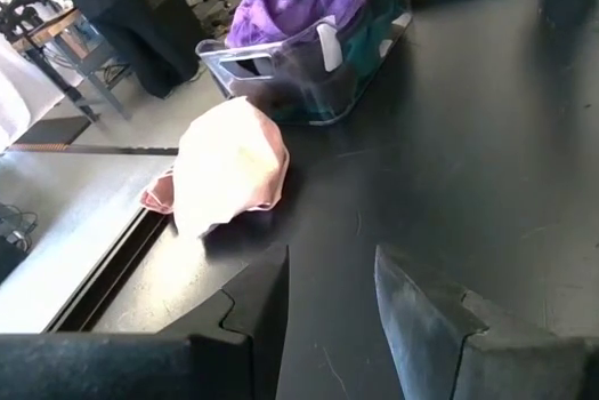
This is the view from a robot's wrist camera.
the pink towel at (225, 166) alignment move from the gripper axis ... Left by 0.083 m; down by 0.034 m
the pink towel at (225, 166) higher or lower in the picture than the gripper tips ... Higher
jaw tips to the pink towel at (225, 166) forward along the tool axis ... 0.236 m
